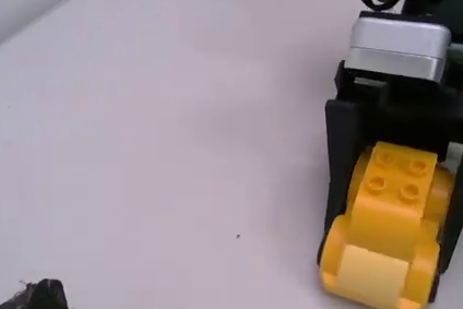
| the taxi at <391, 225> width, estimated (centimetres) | 5.2 |
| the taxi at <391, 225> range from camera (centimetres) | 20.3 |
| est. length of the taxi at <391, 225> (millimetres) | 84 |
